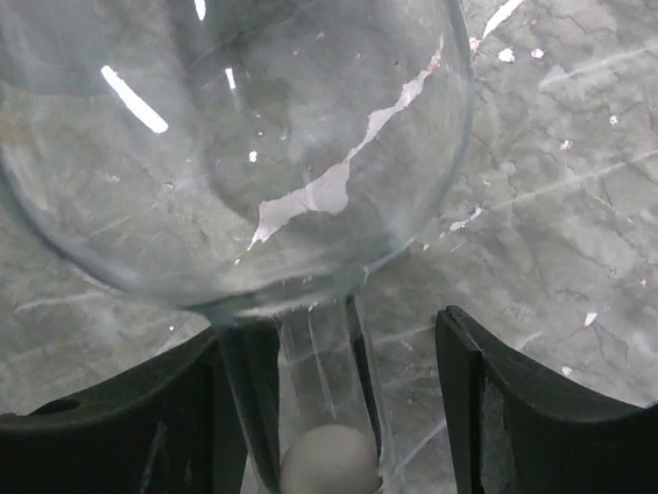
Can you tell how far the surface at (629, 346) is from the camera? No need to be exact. 15 cm
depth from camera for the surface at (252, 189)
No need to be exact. 15 cm
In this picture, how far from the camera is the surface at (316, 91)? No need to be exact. 15 cm
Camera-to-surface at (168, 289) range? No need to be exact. 16 cm
